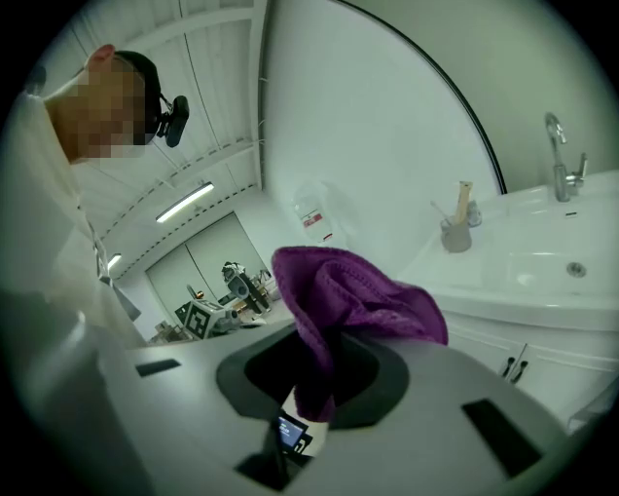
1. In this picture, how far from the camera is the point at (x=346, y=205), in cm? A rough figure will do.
128 cm
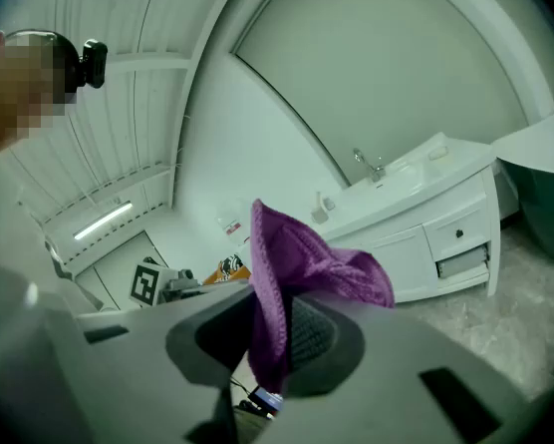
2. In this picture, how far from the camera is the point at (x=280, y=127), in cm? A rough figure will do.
112 cm
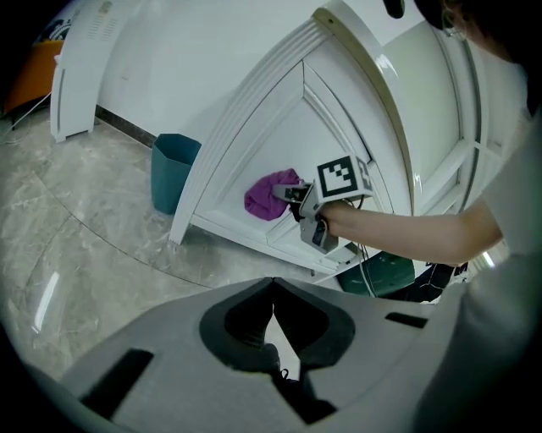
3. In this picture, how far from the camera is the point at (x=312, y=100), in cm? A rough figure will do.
19 cm
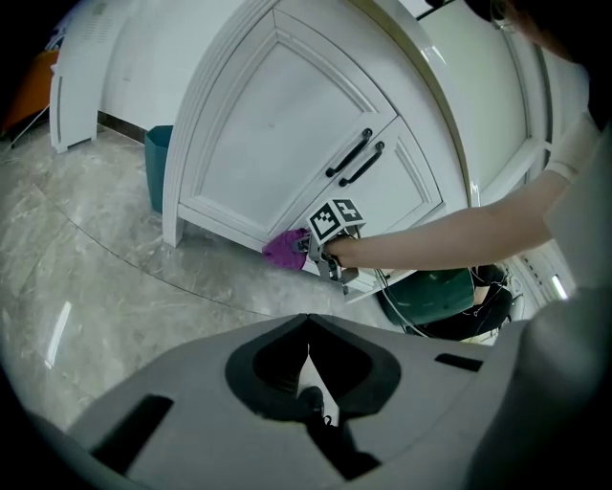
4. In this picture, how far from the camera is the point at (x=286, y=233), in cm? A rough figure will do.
38 cm
